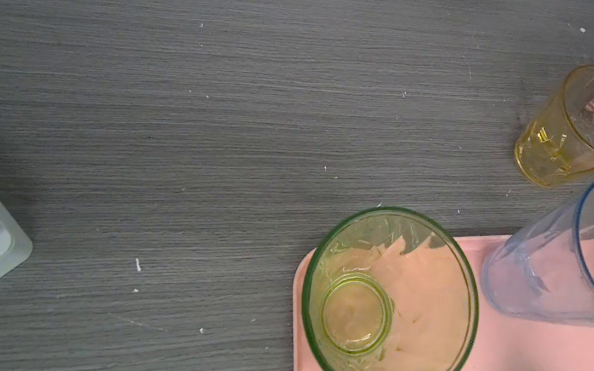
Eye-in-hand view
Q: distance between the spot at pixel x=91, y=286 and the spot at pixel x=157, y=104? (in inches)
They're about 5.8 inches apart.
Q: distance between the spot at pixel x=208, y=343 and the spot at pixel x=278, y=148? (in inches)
They're about 6.3 inches apart.
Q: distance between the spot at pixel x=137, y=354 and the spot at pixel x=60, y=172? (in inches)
They're about 5.8 inches apart.
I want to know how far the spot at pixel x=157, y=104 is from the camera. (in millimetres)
Roughly 357 millimetres from the viewpoint.
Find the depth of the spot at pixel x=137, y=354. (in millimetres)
Estimated at 290 millimetres.
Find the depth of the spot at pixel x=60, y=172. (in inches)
Somewhere near 13.2 inches.
